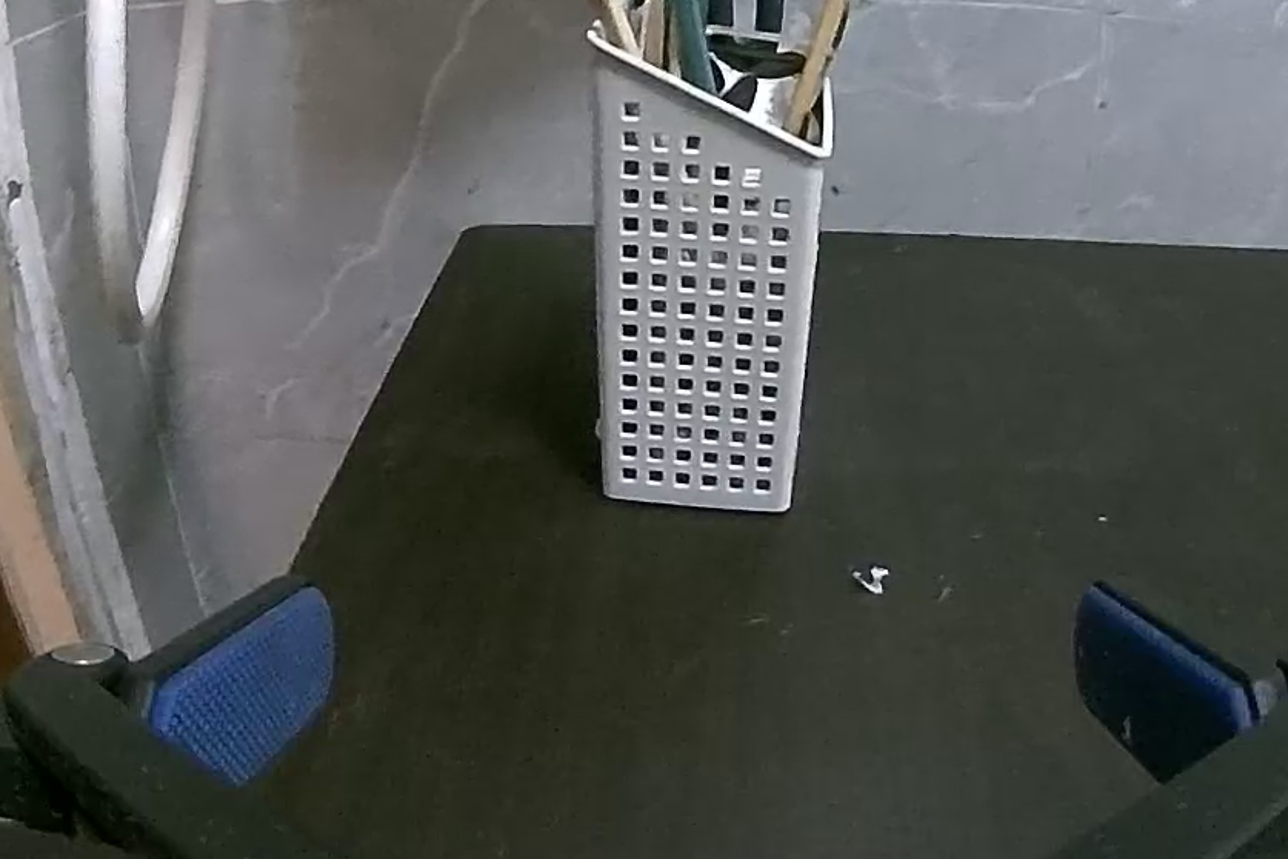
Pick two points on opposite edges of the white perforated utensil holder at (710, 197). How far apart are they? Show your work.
Physical size ≈ 7.2 cm
Opposite edges: (597, 264), (813, 284)
Size in pixels = √((813 − 597)² + (284 − 264)²) = 217 px
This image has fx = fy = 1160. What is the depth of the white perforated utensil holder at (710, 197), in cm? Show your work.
Depth = focal length × physical size / size in pixels = 1160 × 7.2 / 217 = 38.5 cm
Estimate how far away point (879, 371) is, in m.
0.525
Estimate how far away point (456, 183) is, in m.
0.669
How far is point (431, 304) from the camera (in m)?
0.574
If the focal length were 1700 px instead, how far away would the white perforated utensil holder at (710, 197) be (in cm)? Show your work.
Depth = focal length × physical size / size in pixels = 1700 × 7.2 / 217 = 56.4 cm
